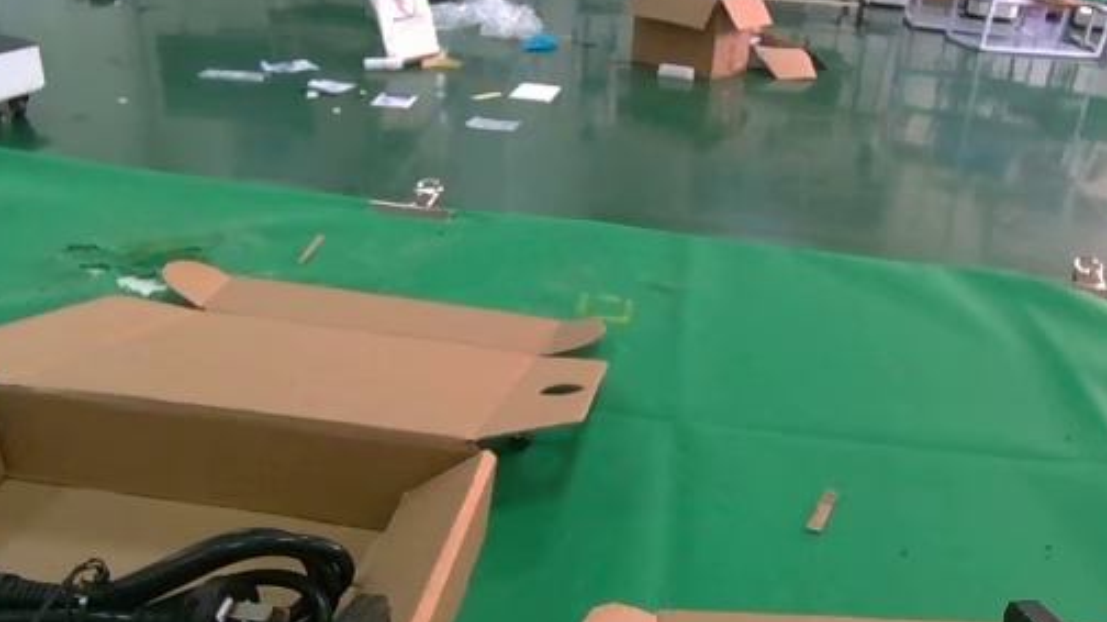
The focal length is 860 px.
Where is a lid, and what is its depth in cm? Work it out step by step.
Pixel: (297, 302)
Endpoints: (166, 281), (594, 343)
Span in the image = √((594 − 166)² + (343 − 281)²) = 432 px
Real span ≈ 29.1 cm
Distance from the camera = focal length × real span ÷ span in the image = 860 × 29.1 ÷ 432 = 57.9 cm
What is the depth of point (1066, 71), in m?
4.82
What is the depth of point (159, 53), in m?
3.79
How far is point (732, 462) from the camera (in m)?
0.48
